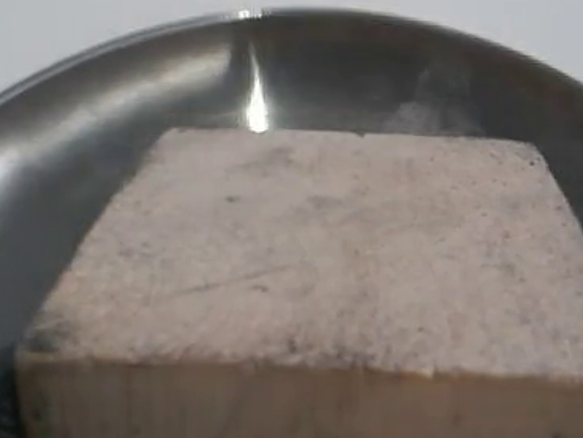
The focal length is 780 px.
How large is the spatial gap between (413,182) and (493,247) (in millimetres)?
22

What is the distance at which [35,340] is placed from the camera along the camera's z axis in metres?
0.095

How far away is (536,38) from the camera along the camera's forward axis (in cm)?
26.0

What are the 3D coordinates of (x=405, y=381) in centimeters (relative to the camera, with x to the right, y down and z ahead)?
(1.3, 1.9, 9.1)

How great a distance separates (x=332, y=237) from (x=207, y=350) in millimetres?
30

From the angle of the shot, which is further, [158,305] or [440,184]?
[440,184]

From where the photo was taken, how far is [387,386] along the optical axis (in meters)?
0.091

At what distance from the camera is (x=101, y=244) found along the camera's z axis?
0.371 ft

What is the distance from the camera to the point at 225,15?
0.247 meters

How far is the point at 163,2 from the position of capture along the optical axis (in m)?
0.269

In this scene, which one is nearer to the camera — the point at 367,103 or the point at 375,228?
the point at 375,228

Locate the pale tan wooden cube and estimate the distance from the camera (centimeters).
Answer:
(340, 291), 10.3 centimeters

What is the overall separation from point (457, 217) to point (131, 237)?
49mm

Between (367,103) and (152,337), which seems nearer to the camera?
(152,337)

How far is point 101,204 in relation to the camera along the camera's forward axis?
227 millimetres

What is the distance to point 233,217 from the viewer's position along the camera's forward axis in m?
0.120

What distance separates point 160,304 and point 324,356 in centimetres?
2.3

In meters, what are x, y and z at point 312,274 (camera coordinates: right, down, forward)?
(0.003, 0.008, 0.106)
